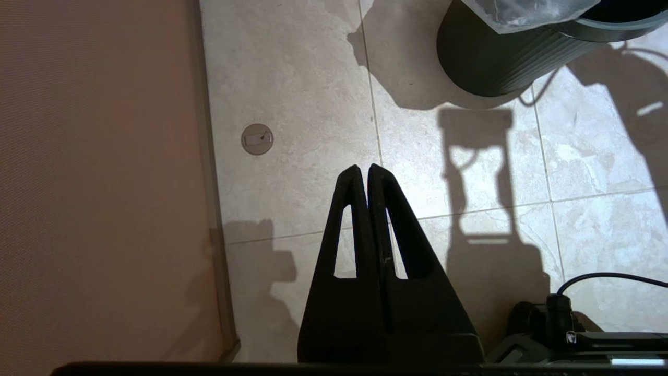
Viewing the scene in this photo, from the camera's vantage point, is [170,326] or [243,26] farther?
[243,26]

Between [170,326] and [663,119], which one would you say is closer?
[170,326]

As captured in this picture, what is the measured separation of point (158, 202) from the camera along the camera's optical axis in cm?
42.4

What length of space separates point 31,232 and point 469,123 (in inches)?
25.11

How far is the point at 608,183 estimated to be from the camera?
24.87 inches

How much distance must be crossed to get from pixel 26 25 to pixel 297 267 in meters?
0.48

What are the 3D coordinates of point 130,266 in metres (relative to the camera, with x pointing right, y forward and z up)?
(-0.210, 0.351, -0.076)

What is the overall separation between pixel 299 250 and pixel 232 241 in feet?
0.41

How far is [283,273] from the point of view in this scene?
0.62m

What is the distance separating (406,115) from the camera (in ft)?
2.10

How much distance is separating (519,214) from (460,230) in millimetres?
114

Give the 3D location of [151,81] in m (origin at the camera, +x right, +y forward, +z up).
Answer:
(-0.235, 0.438, 0.145)

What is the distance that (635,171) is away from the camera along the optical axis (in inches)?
24.93

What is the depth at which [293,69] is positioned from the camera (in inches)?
25.29

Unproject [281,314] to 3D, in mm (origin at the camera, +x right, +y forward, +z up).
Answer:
(-94, 613, -219)

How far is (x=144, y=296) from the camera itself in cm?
37.0

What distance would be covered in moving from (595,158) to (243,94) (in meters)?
0.68

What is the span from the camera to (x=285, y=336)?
0.61 metres

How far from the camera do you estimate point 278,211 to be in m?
0.62

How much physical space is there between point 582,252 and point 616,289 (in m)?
0.09
